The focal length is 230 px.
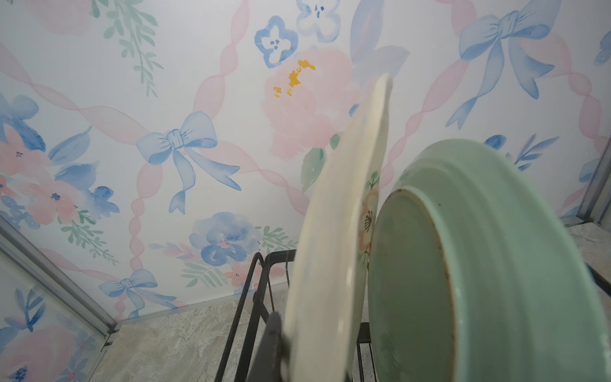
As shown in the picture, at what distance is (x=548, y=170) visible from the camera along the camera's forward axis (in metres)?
0.49

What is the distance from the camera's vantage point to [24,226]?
1.439 feet

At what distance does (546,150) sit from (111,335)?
1.06 meters

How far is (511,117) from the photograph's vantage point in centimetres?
43.5

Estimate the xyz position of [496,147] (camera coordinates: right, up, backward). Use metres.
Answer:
(0.369, 0.078, -0.461)

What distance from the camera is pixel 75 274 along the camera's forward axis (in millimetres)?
509

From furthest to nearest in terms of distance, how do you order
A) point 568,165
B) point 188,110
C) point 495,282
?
1. point 568,165
2. point 188,110
3. point 495,282

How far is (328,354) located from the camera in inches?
2.47

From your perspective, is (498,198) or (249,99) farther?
(249,99)

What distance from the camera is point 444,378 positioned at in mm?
99

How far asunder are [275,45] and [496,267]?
1.214 feet

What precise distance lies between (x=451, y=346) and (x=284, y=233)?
0.43 meters

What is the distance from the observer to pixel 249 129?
402mm

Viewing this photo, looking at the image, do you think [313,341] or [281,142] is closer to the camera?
[313,341]

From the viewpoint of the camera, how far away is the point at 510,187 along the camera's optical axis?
9.4cm

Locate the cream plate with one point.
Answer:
(335, 252)

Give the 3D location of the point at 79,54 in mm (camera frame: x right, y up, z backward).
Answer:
(-335, 189, -327)

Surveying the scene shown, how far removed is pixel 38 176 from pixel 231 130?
366 millimetres
